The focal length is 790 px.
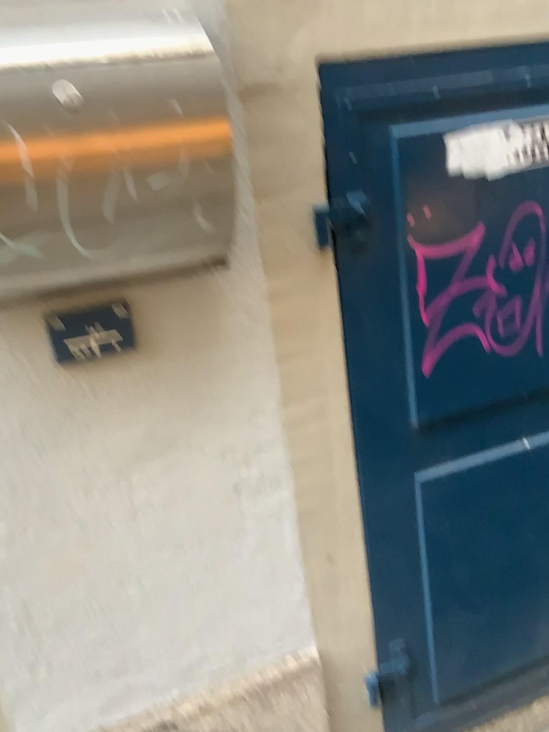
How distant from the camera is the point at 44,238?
0.94 meters

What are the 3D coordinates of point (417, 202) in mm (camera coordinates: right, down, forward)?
(222, -254, 1207)

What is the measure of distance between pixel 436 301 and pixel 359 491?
1.13ft

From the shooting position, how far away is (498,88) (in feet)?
3.99

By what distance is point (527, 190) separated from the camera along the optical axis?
50.3 inches

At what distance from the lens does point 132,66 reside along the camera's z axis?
3.00 ft

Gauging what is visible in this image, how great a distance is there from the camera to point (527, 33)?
3.98ft

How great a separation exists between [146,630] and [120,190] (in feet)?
2.27

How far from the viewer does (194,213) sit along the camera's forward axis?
0.99 metres

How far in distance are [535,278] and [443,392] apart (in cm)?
25

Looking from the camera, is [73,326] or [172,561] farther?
[172,561]

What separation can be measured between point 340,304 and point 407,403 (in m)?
0.21

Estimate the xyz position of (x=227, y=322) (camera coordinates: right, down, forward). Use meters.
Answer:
(-0.07, -0.06, 1.15)

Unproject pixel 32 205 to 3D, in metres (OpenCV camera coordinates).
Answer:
(-0.28, -0.18, 0.91)

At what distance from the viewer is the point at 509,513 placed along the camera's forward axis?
145 centimetres

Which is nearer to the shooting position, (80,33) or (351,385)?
(80,33)

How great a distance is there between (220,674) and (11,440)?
1.78ft

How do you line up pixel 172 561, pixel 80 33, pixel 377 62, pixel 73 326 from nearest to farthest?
pixel 80 33 → pixel 73 326 → pixel 377 62 → pixel 172 561

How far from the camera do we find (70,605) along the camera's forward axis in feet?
3.88

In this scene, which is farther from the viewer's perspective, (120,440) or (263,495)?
(263,495)

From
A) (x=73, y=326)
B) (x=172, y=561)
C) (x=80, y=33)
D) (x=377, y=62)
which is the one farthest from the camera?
(x=172, y=561)

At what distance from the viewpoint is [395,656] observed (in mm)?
1447

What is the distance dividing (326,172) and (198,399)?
15.1 inches
